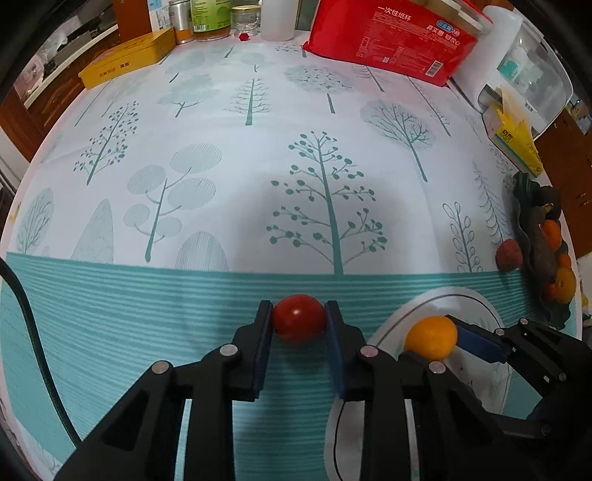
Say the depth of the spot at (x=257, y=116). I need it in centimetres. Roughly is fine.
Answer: around 18 centimetres
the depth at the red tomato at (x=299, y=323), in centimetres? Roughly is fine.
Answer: around 10 centimetres
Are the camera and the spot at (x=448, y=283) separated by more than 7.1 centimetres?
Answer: yes
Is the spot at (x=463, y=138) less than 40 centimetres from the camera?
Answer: yes
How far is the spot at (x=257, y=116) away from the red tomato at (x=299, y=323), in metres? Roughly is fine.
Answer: around 0.18 metres
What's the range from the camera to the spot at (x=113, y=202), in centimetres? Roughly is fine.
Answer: around 14 centimetres
